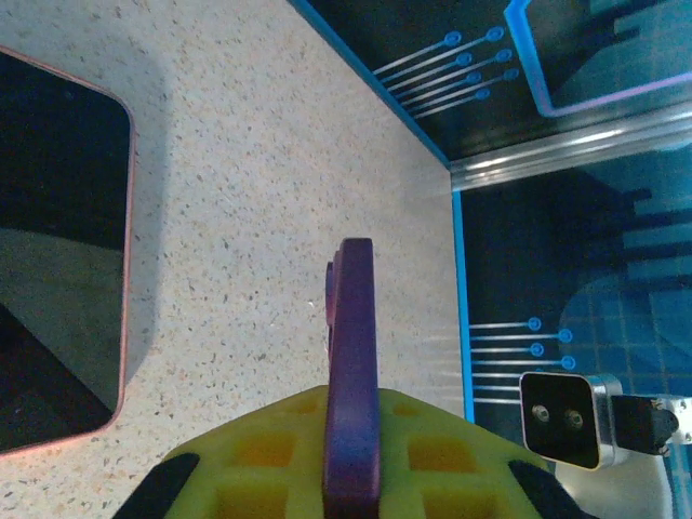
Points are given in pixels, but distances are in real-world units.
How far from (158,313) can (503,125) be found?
1.777 feet

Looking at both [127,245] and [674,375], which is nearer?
[127,245]

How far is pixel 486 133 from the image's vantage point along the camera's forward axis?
61.5cm

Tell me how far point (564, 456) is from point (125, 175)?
242 millimetres

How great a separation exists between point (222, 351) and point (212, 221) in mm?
76

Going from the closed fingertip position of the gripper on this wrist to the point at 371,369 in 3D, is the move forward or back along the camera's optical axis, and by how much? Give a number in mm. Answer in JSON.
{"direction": "back", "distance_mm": 24}

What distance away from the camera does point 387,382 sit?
402mm

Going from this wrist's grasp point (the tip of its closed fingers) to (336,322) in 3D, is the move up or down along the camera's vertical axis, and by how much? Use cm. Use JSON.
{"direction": "up", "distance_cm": 2.3}

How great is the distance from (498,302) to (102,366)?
0.582 m

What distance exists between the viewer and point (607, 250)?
58.1cm

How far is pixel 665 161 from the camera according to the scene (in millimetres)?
564

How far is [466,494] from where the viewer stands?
0.056 m

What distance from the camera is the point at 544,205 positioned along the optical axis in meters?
0.639

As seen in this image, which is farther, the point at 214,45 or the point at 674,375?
the point at 674,375

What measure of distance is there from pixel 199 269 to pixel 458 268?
1.632 ft

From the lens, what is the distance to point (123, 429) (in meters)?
0.189

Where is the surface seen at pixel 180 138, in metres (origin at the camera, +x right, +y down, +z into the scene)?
(-0.093, -0.067, 0.236)

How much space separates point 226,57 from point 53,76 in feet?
0.408

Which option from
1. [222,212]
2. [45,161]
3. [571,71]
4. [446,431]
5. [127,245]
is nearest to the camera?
[446,431]

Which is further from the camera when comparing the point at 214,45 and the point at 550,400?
the point at 214,45

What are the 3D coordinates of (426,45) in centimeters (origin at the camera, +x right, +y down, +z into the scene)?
(8.6, -22.8, 44.7)

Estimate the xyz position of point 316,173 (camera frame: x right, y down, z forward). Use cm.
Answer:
(-2.4, -7.0, 34.6)

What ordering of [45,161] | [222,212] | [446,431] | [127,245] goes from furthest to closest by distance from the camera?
[222,212], [127,245], [45,161], [446,431]

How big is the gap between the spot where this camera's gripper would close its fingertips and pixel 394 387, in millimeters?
334

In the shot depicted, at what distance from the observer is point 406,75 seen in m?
0.492

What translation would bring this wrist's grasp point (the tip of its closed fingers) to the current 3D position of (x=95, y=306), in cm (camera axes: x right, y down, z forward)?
(-10.6, -1.4, 8.2)

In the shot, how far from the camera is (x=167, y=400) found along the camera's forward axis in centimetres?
20.9
